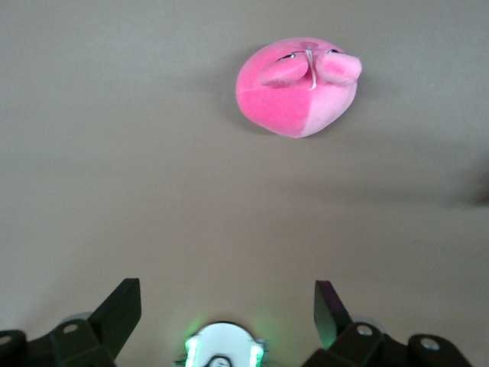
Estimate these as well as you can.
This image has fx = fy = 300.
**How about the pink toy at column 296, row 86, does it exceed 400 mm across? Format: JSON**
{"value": false}

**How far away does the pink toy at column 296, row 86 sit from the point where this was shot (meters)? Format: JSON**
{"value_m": 0.376}

